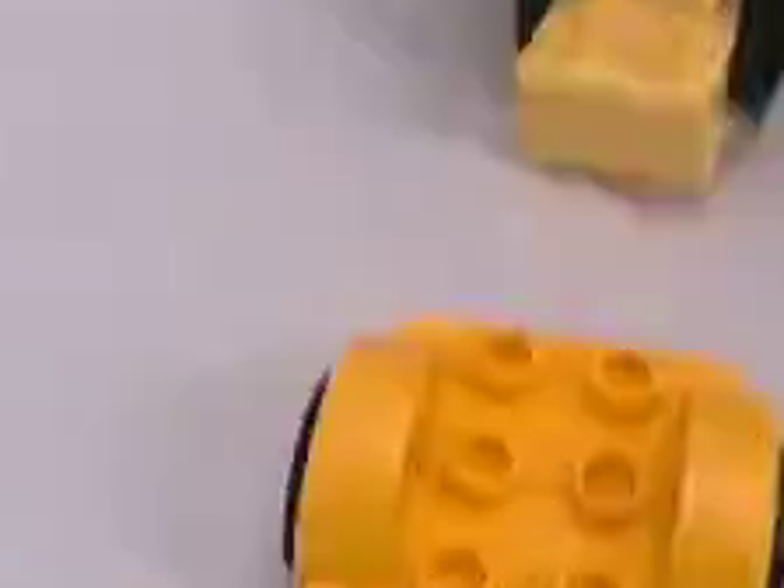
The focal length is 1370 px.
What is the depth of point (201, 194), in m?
0.223
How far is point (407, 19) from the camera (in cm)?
25.5
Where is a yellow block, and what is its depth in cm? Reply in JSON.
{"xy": [617, 78], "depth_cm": 21.6}
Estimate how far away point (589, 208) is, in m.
0.228
